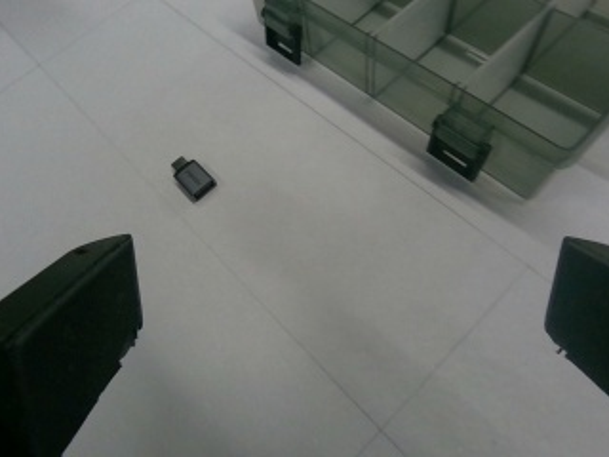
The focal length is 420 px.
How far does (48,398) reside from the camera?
6.0 cm

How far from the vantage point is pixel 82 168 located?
233 mm

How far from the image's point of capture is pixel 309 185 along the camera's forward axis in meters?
0.209

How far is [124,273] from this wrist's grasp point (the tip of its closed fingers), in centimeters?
5.4

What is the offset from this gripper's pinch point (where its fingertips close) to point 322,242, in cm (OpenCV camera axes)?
(0.0, 0.0, 8.2)

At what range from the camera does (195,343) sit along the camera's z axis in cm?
18.3

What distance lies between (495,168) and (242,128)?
0.430ft

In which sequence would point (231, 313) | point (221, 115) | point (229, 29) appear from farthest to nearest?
point (229, 29) > point (221, 115) > point (231, 313)

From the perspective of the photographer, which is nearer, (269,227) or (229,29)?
(269,227)

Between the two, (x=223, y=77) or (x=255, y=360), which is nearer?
(x=255, y=360)

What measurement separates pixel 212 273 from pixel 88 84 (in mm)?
160

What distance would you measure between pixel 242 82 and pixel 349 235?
0.385 ft

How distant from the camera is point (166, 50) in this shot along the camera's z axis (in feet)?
0.870

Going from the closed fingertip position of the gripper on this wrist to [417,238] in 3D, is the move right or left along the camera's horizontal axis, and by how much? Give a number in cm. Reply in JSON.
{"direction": "right", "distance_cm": 4.3}

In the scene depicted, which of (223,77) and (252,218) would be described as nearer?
(252,218)

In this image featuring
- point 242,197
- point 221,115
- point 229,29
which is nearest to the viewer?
point 242,197

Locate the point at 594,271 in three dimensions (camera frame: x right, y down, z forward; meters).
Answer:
(0.056, 0.008, 0.079)

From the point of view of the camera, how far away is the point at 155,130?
0.780 feet

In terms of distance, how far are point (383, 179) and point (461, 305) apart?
0.069 m

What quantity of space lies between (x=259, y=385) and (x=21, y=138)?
0.210 metres

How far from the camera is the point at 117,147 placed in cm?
23.6

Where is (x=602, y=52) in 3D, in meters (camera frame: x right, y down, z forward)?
(0.137, -0.081, 0.189)

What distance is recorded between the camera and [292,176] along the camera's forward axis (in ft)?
0.696

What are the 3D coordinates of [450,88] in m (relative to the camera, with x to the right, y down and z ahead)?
(0.060, -0.058, 0.170)

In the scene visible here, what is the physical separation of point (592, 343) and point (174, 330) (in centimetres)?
15.9

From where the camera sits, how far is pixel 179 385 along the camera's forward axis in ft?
0.580

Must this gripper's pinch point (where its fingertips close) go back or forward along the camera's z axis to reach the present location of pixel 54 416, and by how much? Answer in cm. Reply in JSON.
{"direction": "back", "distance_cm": 5.1}
